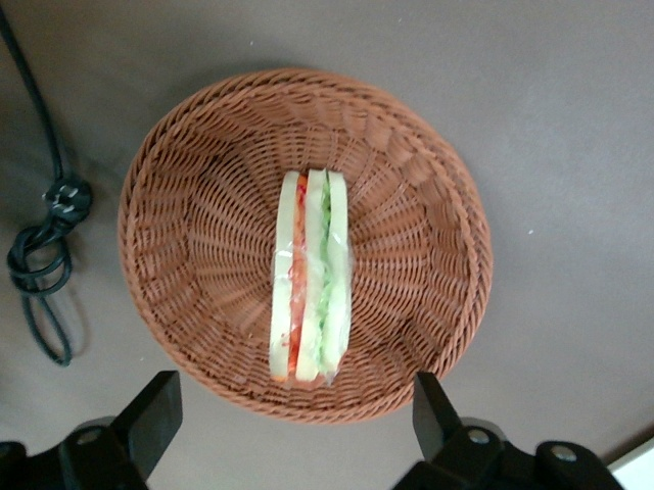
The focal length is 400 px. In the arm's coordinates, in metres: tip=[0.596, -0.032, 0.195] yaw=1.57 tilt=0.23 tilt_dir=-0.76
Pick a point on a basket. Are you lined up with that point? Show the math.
Basket: pixel (195, 204)
Spot straight below the gripper: (336, 274)
Offset right in the image ≈ -0.133 m
Offset up in the image ≈ 0.029 m
Image right, in the arm's axes = (cos(yaw), sin(yaw)) = (cos(1.57), sin(1.57)) = (0.001, 1.000)
Image up, in the arm's axes = (-sin(yaw), cos(yaw)) = (-1.000, 0.001)
Move = offset right × image right + offset up × image up = -0.133 × (0.001, 1.000) + 0.029 × (-1.000, 0.001) = (-0.029, -0.133) m
Goal = tip + move = (0.596, -0.032) + (-0.029, -0.133) = (0.567, -0.165) m
Distance to move = √((-0.029)² + (-0.133)²) = 0.136 m
Lined up (within 0.02 m)? 0.136 ≥ 0.02, so no
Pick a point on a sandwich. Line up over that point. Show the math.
Sandwich: pixel (309, 291)
Spot straight below the gripper: (336, 274)
Offset right in the image ≈ -0.017 m
Offset up in the image ≈ -0.008 m
Image right, in the arm's axes = (cos(yaw), sin(yaw)) = (cos(1.57), sin(1.57)) = (0.001, 1.000)
Image up, in the arm's axes = (-sin(yaw), cos(yaw)) = (-1.000, 0.001)
Move = offset right × image right + offset up × image up = -0.017 × (0.001, 1.000) + (-0.008) × (-1.000, 0.001) = (0.008, -0.017) m
Goal = tip + move = (0.596, -0.032) + (0.008, -0.017) = (0.604, -0.049) m
Distance to move = √(0.008² + (-0.017)²) = 0.019 m
Lined up before the move (within 0.02 m)? 0.019 < 0.02, so yes
